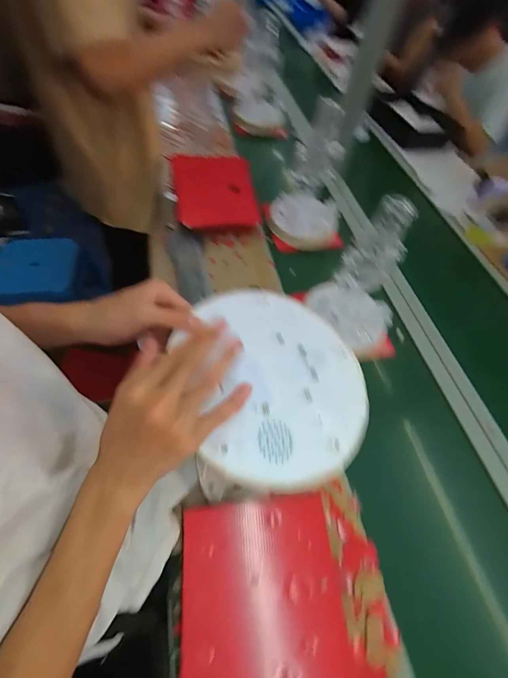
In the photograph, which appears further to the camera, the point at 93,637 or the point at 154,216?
the point at 154,216

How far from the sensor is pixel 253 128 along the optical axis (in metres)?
1.299

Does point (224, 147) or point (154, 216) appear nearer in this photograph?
point (154, 216)

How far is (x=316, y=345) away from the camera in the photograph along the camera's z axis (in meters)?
0.341

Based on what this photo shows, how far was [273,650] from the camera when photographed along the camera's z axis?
40.3 cm

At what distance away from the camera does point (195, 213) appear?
103.1cm

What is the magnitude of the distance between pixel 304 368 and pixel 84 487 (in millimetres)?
229

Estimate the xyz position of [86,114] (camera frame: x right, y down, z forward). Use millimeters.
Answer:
(-361, -483, 651)

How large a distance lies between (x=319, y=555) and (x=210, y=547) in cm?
18.4

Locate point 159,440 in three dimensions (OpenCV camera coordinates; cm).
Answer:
(-7.3, 7.8, 23.3)

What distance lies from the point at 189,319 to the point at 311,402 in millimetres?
149

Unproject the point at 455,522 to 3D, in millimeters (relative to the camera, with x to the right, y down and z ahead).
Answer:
(502, 456, 751)

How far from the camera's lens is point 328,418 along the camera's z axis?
12.07 inches

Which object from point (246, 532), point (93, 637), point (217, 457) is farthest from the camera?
point (246, 532)

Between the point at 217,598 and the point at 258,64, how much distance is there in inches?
58.50

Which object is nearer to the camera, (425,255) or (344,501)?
(344,501)

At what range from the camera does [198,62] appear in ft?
2.502

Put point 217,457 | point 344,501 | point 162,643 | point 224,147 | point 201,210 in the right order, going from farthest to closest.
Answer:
point 224,147 > point 201,210 > point 162,643 > point 344,501 > point 217,457

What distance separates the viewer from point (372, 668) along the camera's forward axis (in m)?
0.440

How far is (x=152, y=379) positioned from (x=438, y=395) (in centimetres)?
77.9

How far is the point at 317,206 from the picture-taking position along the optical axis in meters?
0.917

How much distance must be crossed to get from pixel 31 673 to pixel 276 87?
1.769m

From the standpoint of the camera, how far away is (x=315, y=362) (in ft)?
1.094
